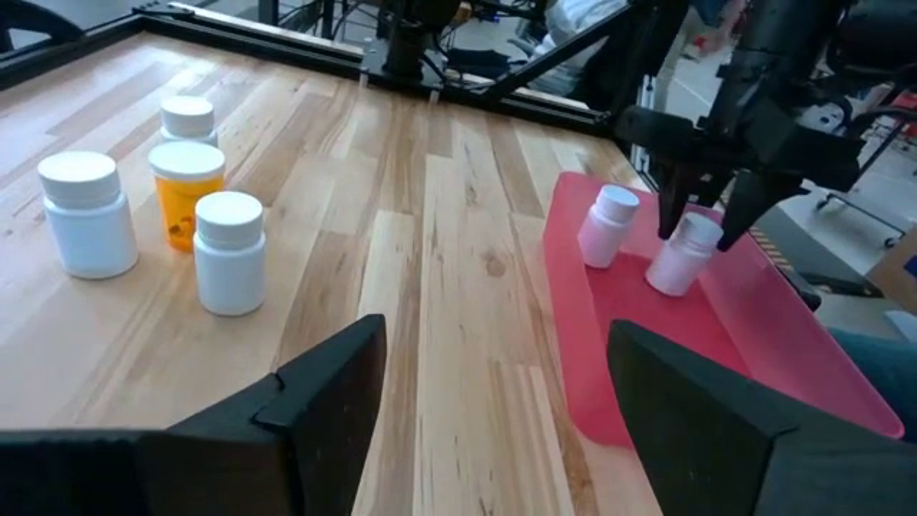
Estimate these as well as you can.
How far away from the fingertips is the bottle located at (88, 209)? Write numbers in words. Two hundred seventy-nine millimetres
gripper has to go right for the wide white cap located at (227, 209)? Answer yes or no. No
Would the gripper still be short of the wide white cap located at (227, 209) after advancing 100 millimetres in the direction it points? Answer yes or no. Yes
